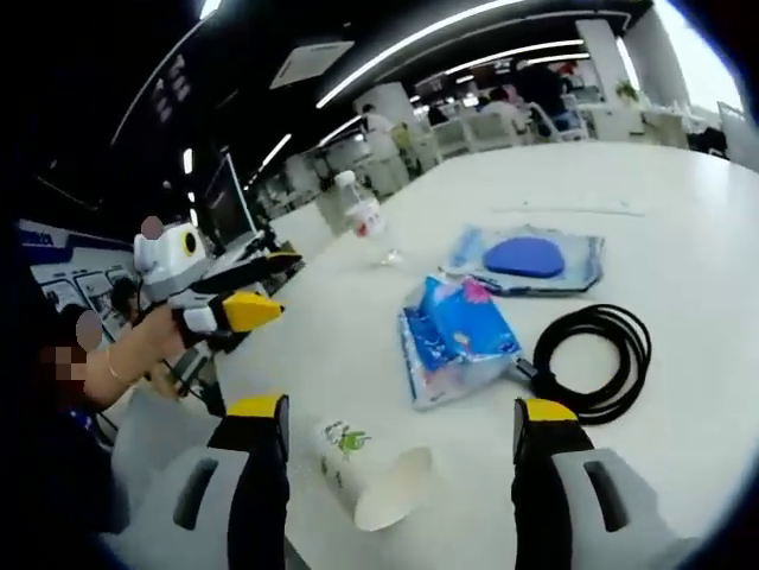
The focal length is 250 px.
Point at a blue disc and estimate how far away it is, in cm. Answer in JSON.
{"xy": [536, 258], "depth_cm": 26.8}
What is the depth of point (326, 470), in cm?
13.0
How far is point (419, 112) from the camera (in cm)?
461.1
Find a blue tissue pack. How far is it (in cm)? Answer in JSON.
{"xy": [459, 344], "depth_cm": 19.1}
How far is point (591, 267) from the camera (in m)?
0.206
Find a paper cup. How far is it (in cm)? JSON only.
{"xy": [377, 477], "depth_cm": 11.1}
